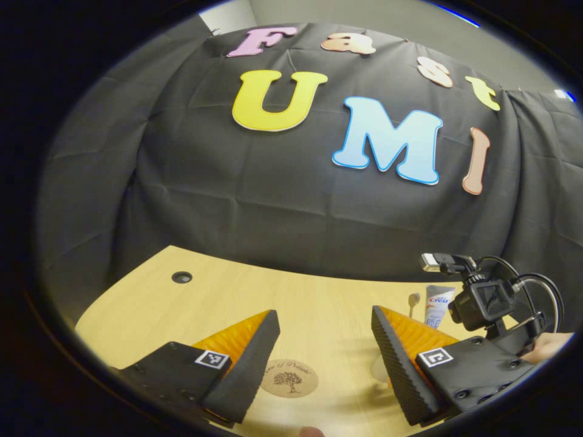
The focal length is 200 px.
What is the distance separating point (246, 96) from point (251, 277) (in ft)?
2.586

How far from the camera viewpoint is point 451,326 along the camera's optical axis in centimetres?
27.7

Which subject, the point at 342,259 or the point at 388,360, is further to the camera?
the point at 342,259

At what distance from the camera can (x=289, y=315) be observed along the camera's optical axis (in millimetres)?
359

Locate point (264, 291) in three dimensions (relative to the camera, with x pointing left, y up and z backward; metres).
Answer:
(0.076, -0.210, -0.461)

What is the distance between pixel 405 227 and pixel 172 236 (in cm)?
98.4

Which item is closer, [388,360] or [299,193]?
[388,360]

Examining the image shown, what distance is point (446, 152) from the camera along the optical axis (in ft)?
1.835

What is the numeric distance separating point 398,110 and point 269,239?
2.598ft

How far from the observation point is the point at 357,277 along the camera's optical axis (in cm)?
71.5

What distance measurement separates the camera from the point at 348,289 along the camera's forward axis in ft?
1.641

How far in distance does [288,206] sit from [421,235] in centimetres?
55.1

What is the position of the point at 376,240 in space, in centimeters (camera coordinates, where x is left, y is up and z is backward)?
(-32.3, -9.8, -68.1)

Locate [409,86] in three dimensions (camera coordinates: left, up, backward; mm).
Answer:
(-475, 681, -532)

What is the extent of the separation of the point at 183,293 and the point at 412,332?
460 millimetres

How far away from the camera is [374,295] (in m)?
0.469

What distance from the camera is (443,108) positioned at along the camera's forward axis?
512 mm

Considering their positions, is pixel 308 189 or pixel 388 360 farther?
pixel 308 189

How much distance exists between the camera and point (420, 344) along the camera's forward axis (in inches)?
2.53

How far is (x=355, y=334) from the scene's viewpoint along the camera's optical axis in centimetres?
30.1

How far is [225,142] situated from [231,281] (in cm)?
58.1
